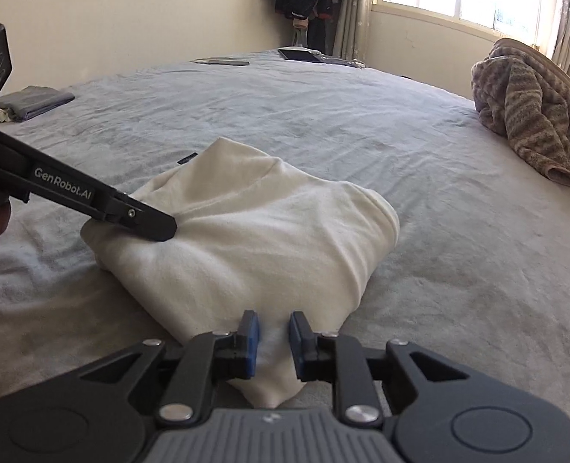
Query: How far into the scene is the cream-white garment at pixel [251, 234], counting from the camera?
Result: 180 mm
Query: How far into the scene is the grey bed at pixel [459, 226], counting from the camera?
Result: 308 mm
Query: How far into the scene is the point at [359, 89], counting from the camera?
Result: 855 mm
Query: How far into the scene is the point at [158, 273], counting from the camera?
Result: 153 mm
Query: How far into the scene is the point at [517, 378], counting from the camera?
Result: 164 mm
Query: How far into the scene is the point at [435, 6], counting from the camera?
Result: 1873 mm
